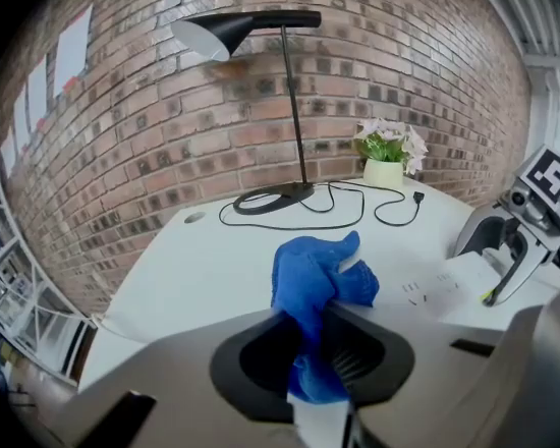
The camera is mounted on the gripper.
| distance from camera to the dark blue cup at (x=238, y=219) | no dark blue cup in view |
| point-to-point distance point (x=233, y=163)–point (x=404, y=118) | 59.9 cm |
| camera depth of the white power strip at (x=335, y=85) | white power strip not visible |
